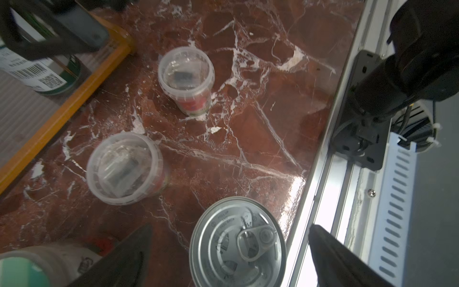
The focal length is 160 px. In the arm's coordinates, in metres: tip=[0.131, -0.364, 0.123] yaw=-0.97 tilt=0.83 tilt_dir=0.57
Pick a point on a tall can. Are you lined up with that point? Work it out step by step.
Tall can: pixel (53, 76)
Going straight down, the gripper lands at: (227, 226)
Offset right in the image: about -0.236 m
Offset up in the image: about 0.171 m
Image right, in the arm's axes = (cos(yaw), sin(yaw)) = (cos(-0.97), sin(-0.97)) = (0.565, -0.825)
Image up, in the arm's axes = (-sin(yaw), cos(yaw)) = (0.825, 0.565)
Move = offset right * image right + offset up * image up = -0.236 * (0.565, -0.825) + 0.171 * (0.825, 0.565) = (0.008, 0.291) m
Goal = tip + move = (0.131, -0.364) + (0.008, 0.291) = (0.139, -0.073) m
Distance to move = sqrt(0.008^2 + 0.291^2) = 0.291 m
Lined up (within 0.02 m)? 0.291 >= 0.02, so no
